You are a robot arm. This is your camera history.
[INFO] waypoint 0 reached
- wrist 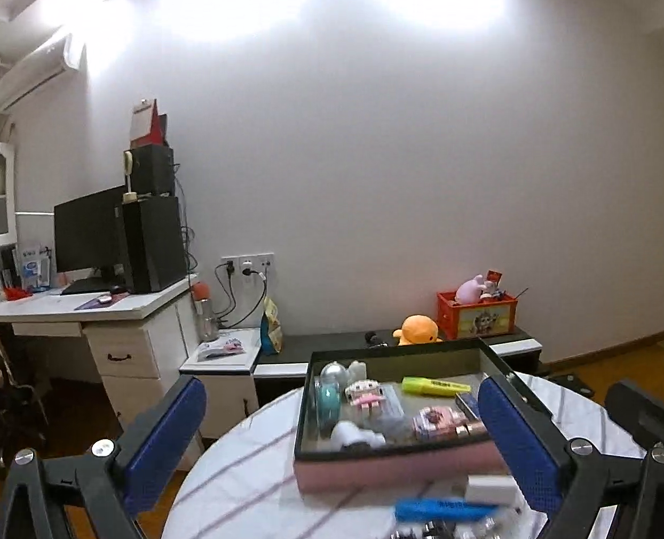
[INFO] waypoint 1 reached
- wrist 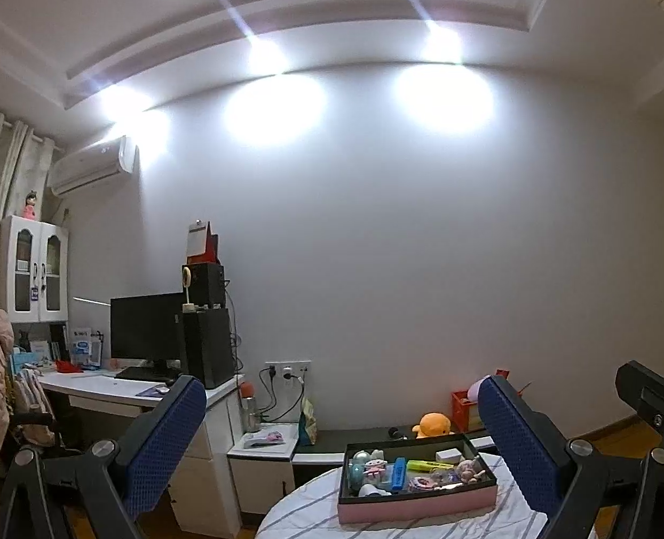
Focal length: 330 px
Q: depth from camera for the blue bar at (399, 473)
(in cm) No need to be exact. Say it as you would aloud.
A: fifty-two centimetres
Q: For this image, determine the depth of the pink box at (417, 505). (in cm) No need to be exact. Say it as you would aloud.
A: forty-three centimetres
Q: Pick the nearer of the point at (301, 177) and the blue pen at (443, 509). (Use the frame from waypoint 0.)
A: the blue pen at (443, 509)
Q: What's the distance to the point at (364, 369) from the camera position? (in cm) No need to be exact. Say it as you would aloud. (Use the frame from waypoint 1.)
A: one hundred sixty-one centimetres
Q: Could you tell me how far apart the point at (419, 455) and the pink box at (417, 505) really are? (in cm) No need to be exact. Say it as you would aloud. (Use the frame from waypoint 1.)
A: twenty-two centimetres
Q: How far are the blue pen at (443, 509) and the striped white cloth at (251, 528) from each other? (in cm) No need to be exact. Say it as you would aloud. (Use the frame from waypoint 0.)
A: eighteen centimetres
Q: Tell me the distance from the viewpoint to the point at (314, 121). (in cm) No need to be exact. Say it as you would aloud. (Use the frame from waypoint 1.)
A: one hundred seventy-eight centimetres
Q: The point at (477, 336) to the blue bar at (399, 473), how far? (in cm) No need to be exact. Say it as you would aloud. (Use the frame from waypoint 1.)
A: one hundred twenty-three centimetres
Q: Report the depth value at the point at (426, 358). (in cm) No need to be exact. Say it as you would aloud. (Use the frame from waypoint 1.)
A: one hundred fifty-nine centimetres
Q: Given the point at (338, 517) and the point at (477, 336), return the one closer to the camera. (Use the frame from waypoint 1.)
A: the point at (338, 517)
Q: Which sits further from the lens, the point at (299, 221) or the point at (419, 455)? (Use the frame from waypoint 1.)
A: the point at (299, 221)
